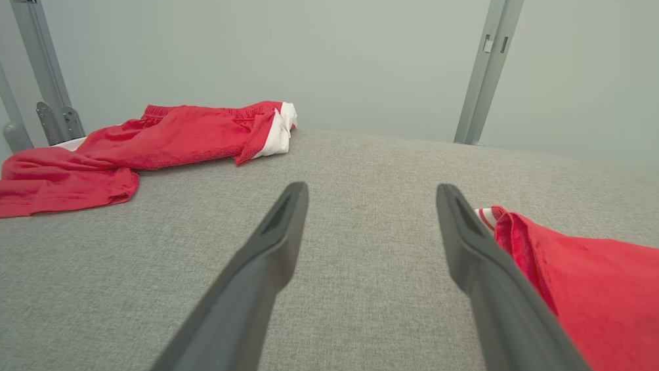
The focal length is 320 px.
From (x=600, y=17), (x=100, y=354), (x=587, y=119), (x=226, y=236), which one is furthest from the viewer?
(x=587, y=119)

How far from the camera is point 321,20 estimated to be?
0.680 m

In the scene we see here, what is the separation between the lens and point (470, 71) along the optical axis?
702 mm

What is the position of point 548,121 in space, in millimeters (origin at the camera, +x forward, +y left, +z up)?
(747, -552, 163)

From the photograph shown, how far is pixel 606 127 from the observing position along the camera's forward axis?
29.03 inches

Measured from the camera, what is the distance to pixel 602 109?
716mm

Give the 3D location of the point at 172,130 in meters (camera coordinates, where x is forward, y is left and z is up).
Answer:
(0.362, 0.170, 0.060)

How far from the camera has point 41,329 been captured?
0.697 ft

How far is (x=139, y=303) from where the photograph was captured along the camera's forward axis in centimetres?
22.7

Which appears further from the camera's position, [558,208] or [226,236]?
[558,208]

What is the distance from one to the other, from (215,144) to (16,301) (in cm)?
20.4

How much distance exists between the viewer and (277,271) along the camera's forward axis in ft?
0.271

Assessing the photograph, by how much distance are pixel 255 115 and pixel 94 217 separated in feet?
0.619

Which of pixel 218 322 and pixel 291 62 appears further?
pixel 291 62

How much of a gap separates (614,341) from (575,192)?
0.832ft

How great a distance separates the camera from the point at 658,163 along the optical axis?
0.768 metres

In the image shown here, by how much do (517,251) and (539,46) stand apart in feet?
2.204
